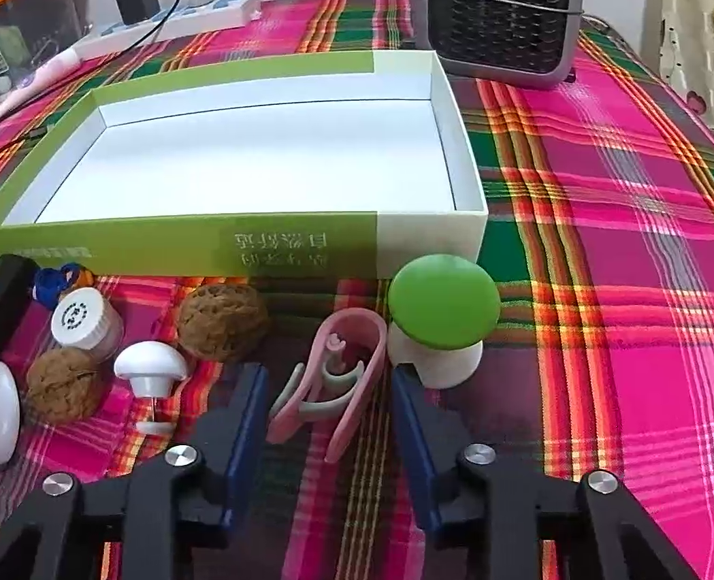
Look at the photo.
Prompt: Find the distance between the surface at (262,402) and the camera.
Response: The distance from the camera to the surface at (262,402) is 9.9 centimetres.

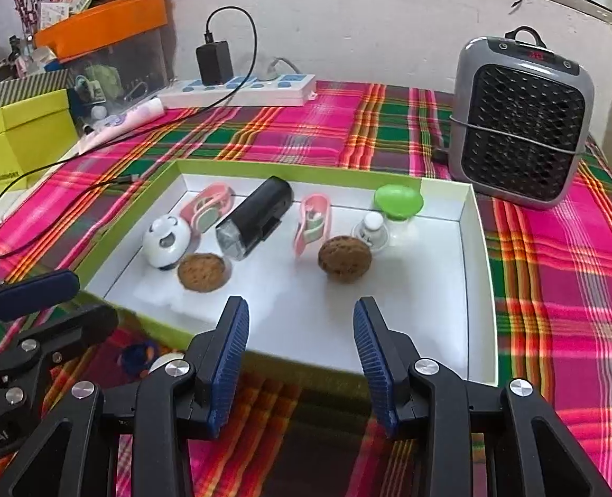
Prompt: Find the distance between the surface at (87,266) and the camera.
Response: The distance from the camera to the surface at (87,266) is 17.9 centimetres.

